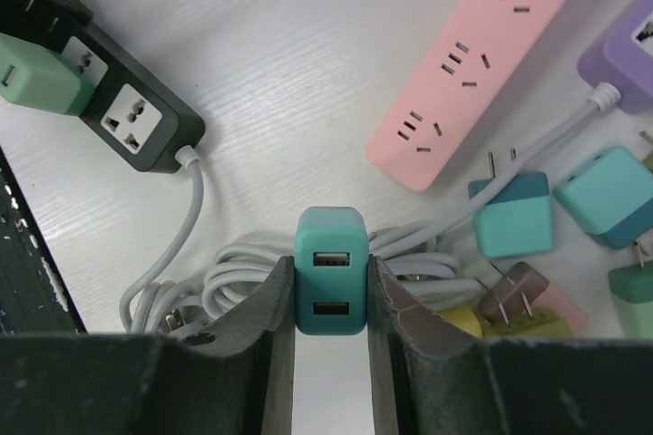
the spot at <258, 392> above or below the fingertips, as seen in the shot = Below
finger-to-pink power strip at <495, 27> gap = 15 cm
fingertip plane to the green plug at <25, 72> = 11 cm
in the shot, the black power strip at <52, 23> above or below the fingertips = Above
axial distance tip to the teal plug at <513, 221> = 6 cm
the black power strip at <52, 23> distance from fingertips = 26 cm
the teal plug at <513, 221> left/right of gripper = Right
